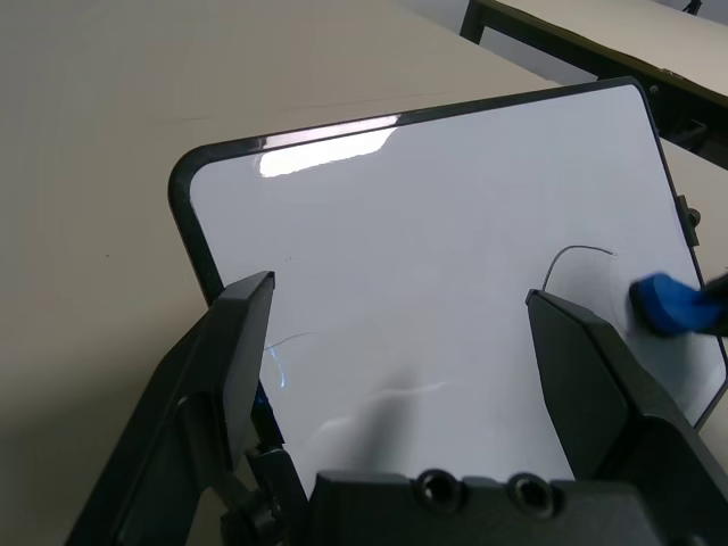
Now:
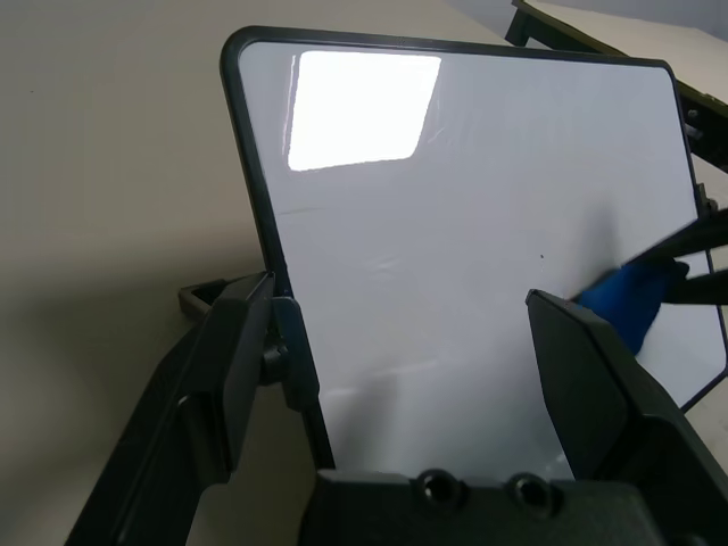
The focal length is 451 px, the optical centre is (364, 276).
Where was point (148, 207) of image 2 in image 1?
[118, 289]
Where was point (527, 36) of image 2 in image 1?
[482, 26]
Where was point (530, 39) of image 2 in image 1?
[486, 28]
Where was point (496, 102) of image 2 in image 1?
[466, 164]
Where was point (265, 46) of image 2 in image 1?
[216, 165]
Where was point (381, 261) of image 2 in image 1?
[369, 365]
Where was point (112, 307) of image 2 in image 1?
[93, 411]
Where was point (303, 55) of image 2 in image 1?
[257, 165]
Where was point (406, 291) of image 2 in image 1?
[399, 390]
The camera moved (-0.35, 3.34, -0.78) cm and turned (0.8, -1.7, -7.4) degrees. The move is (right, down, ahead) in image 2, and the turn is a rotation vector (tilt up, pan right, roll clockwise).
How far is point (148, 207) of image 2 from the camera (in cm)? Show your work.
In image 1: (118, 289)
Lens distortion: small
With the camera's turn undone = (118, 289) rotated by (-0.8, 1.7, 7.4) degrees = (135, 265)
Parallax in y = 265 - 207 = 58 px
Pixels from centre = 265 - 276 = -11 px
Depth = (focal length * move down - pixels from centre * move ahead) / parallax = (451 * 3.34 - (-11) * (-0.78)) / 58 = (1506.34 - 8.58) / 58 = 1497.76 / 58 = 25.8 cm
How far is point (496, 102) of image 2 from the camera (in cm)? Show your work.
In image 1: (466, 164)
Lens distortion: small
With the camera's turn undone = (466, 164) rotated by (-0.8, 1.7, 7.4) degrees = (493, 185)
Parallax in y = 185 - 102 = 83 px
Pixels from centre = 185 - 276 = -91 px
Depth = (focal length * move down - pixels from centre * move ahead) / parallax = (451 * 3.34 - (-91) * (-0.78)) / 83 = (1506.34 - 70.98) / 83 = 1435.36 / 83 = 17.3 cm
